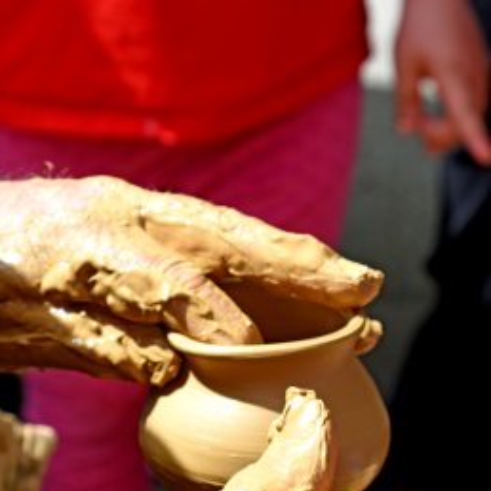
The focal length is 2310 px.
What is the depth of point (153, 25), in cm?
138.9
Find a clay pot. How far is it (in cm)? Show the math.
Pixel: (255, 396)
Edges: (141, 438), (366, 370)
Apparent size = √((366 − 141)² + (438 − 370)²) = 235 px
True size ≈ 9.9 cm
Distance = focal length × true size / apparent size = 2310 × 9.9 / 235 = 97.3 cm
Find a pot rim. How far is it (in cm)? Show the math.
Pixel: (267, 347)
Edges: (176, 349), (364, 328)
Apparent size = √((364 − 176)² + (349 − 328)²) = 189 px
True size ≈ 8.1 cm
Distance = focal length × true size / apparent size = 2310 × 8.1 / 189 = 99.0 cm
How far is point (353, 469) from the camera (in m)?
0.968
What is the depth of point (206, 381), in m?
0.985
